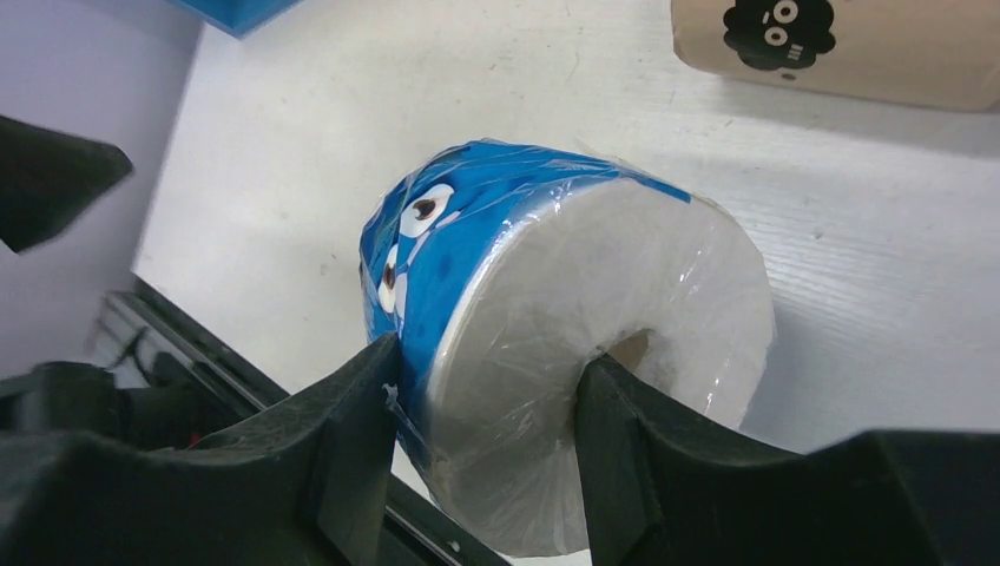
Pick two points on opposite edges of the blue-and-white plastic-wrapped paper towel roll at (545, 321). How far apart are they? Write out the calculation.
Actual size ≈ 9.6 cm
Edge pixels: (399, 440), (700, 197)
Apparent size = √((700 − 399)² + (440 − 197)²) = 387 px
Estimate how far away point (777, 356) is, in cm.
23.3
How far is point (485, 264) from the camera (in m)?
0.110
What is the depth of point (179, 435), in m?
0.468
